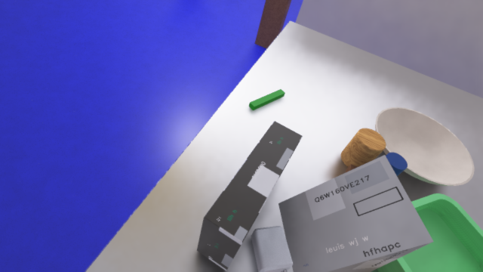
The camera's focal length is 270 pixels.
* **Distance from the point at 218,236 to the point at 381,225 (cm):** 16 centimeters
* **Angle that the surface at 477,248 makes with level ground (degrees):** 90 degrees
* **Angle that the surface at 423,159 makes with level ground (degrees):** 0 degrees
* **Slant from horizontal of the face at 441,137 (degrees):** 48 degrees
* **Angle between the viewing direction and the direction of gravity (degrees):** 42 degrees
